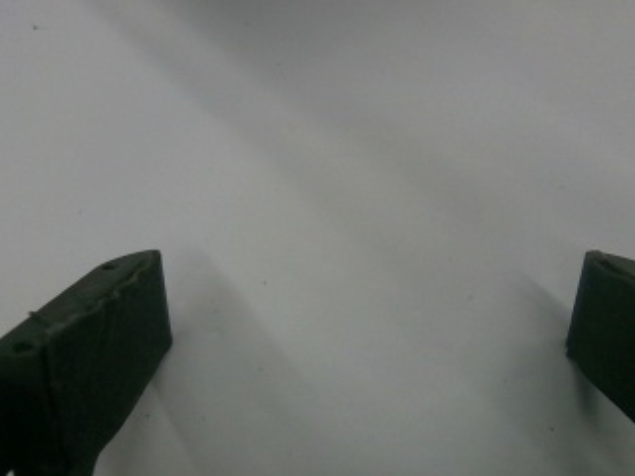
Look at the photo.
- the spot at pixel (314, 395) distance from viewpoint: 3.7in
- measured depth of the spot at pixel (266, 161): 4.8in
- distance the spot at pixel (429, 369) to the spot at pixel (266, 161): 2.7in
- farther item, the spot at pixel (429, 369) vs the spot at pixel (558, 76): The spot at pixel (558, 76)
- distance the spot at pixel (314, 395) to the spot at pixel (219, 42): 4.6in
- relative depth the spot at pixel (270, 421) wrt the spot at pixel (626, 389): 1.0in
